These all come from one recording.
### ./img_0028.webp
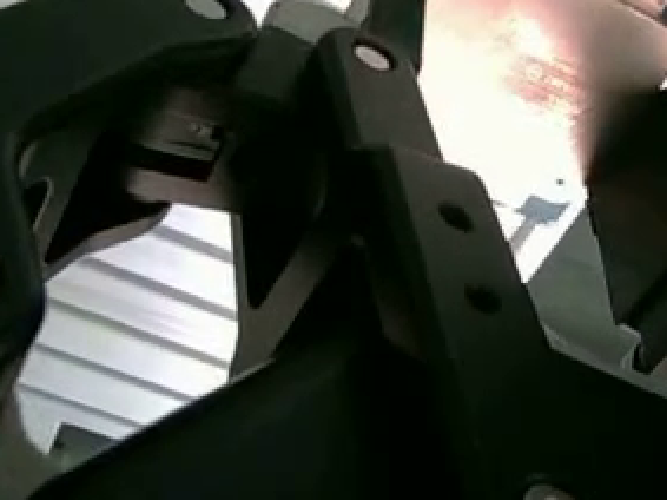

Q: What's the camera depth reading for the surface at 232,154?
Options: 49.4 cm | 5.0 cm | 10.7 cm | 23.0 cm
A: 10.7 cm
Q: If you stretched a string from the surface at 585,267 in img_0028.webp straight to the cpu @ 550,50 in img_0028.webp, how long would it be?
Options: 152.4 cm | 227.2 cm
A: 152.4 cm
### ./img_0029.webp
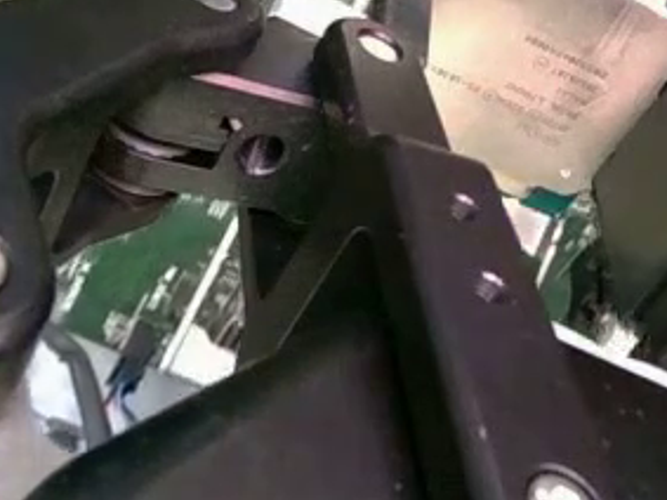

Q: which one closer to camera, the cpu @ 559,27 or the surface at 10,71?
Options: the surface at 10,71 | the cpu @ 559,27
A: the surface at 10,71
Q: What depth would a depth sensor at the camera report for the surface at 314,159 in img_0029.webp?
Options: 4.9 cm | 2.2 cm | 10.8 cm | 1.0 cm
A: 10.8 cm
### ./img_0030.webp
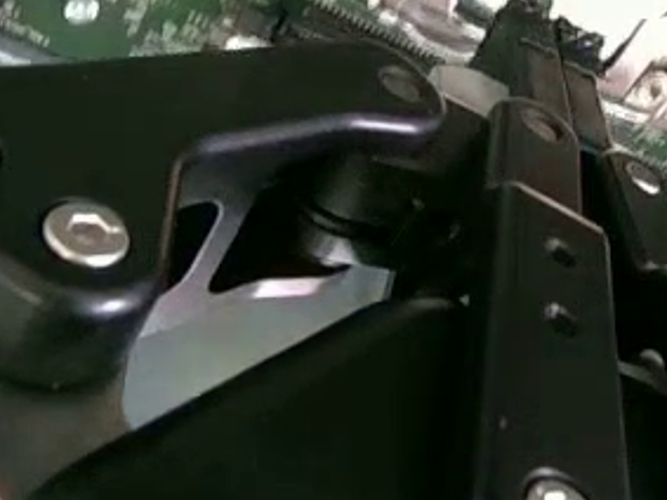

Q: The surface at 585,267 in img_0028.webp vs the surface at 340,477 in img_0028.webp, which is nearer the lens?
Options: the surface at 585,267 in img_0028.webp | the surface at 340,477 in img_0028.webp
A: the surface at 340,477 in img_0028.webp
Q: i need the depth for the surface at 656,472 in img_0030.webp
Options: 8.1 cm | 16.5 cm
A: 8.1 cm
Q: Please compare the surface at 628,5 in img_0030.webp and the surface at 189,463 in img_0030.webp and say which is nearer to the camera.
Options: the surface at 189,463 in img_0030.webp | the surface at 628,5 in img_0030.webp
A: the surface at 189,463 in img_0030.webp
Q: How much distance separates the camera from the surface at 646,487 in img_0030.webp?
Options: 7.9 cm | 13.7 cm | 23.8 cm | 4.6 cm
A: 7.9 cm
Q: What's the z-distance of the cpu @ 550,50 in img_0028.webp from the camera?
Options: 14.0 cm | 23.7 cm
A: 14.0 cm
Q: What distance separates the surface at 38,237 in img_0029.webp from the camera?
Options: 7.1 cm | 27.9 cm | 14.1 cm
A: 7.1 cm
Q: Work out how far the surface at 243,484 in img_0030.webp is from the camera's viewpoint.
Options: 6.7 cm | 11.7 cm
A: 6.7 cm
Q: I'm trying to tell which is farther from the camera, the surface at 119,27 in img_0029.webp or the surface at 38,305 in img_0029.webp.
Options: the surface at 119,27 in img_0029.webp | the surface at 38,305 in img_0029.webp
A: the surface at 119,27 in img_0029.webp
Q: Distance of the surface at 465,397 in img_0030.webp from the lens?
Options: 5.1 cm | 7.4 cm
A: 7.4 cm
